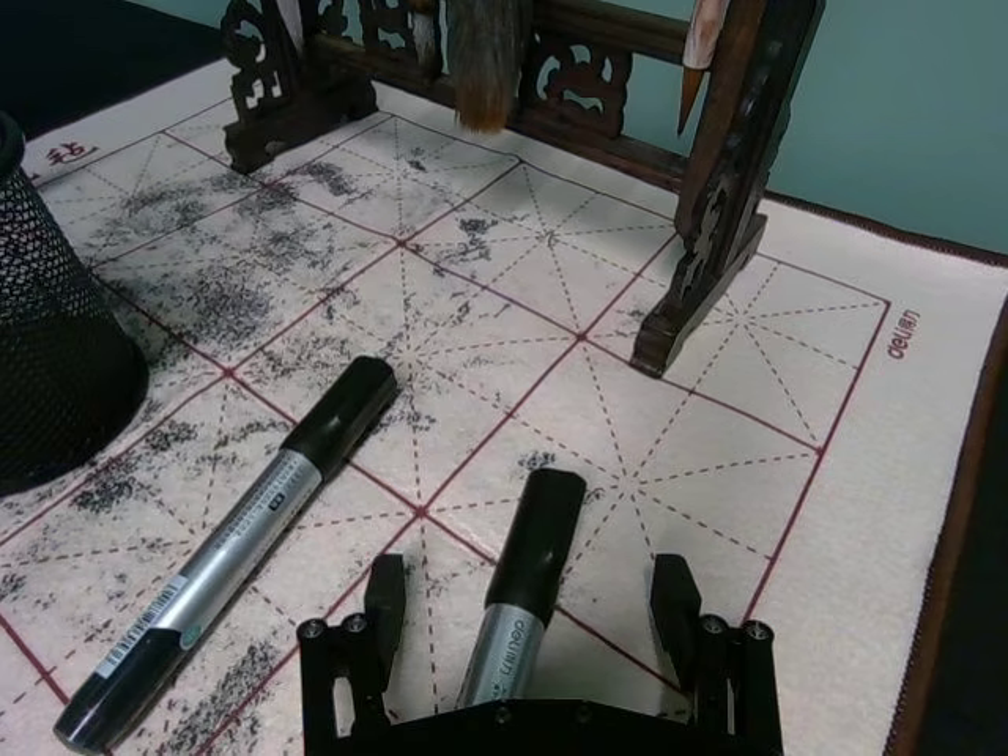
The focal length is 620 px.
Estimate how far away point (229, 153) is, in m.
0.354
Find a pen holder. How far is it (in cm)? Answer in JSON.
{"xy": [71, 369], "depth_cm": 20.0}
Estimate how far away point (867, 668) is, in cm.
17.0
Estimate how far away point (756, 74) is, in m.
0.190
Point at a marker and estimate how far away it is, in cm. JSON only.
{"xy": [114, 700], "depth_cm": 15.3}
